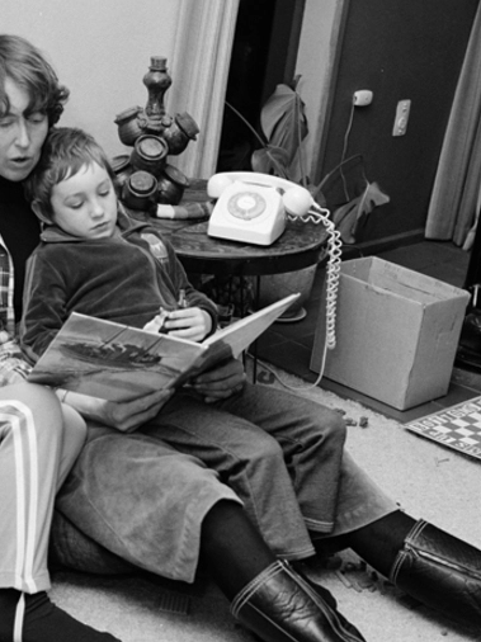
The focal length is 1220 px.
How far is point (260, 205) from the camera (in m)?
2.494
